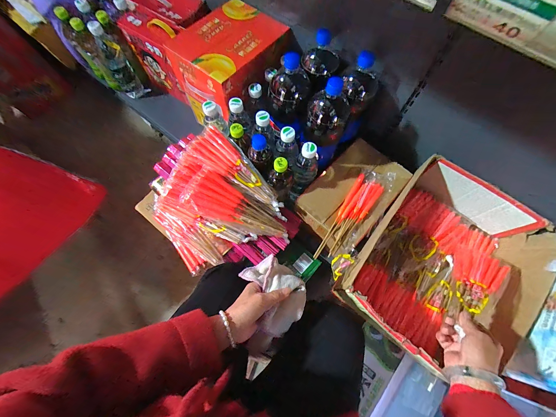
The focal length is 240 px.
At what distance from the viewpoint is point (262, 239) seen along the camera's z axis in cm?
58.8

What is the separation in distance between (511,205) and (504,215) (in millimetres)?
33

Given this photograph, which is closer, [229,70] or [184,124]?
[229,70]

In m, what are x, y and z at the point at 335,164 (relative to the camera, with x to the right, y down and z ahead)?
(0.155, -0.117, 0.632)

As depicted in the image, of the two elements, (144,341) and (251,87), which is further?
(251,87)

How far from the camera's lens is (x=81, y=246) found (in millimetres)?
785

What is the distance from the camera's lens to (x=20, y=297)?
72.9 cm

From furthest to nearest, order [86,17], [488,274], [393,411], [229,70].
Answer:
[86,17], [393,411], [229,70], [488,274]

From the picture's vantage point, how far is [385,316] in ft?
1.882

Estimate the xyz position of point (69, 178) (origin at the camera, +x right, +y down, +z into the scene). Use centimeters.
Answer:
(-54.9, -7.9, 62.5)

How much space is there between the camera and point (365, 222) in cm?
56.8

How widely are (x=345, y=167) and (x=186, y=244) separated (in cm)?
47.2

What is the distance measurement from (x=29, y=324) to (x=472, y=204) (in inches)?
55.37

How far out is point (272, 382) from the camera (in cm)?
41.4

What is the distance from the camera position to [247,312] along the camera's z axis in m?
0.373

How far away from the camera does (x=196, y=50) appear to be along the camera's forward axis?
0.735 metres

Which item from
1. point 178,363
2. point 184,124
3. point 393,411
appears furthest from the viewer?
point 184,124

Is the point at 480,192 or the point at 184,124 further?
the point at 184,124

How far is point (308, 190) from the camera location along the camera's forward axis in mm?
601

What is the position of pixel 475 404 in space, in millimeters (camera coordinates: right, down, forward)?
(249, 248, 299)

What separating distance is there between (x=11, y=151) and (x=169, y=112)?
31.88 inches

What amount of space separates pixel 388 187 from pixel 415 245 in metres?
0.184

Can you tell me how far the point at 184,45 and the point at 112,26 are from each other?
263mm
